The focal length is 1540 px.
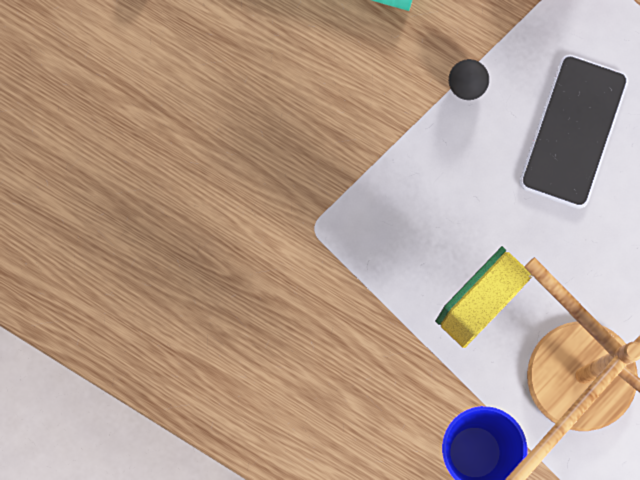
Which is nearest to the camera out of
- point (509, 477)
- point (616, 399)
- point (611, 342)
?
point (509, 477)

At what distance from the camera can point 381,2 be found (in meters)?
1.508

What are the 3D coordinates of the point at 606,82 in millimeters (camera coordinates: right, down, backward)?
(279, -153, -1499)

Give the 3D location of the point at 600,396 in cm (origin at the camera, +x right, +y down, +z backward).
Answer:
(26.3, 14.7, -144.2)

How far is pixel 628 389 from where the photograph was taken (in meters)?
1.443

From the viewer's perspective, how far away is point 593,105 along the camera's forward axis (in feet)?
4.904

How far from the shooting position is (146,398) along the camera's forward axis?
145.7 cm

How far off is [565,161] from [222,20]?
0.363m

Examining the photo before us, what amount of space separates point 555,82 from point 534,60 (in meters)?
0.032

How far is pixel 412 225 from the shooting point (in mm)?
1484

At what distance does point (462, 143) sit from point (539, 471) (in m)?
0.323

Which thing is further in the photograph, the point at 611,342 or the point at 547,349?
the point at 547,349

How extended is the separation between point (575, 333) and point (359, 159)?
266 mm

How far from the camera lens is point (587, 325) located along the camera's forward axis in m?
1.249

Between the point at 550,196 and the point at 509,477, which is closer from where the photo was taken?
the point at 509,477

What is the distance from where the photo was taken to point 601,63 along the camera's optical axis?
1510 mm

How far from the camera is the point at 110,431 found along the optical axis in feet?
7.703
